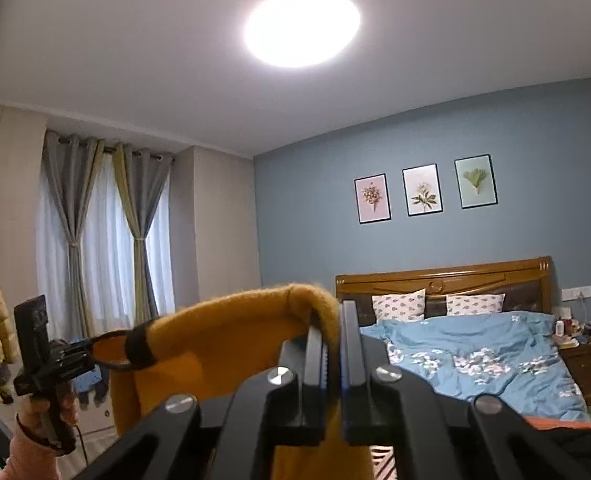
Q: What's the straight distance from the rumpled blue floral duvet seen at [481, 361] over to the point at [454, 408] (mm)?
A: 1688 millimetres
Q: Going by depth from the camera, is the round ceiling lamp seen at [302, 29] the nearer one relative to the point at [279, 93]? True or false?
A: true
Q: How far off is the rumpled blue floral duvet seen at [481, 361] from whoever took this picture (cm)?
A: 137.0 centimetres
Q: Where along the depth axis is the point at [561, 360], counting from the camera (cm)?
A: 111.1 centimetres
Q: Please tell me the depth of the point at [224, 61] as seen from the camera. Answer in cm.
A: 174.4 centimetres
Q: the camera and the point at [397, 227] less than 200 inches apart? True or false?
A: true
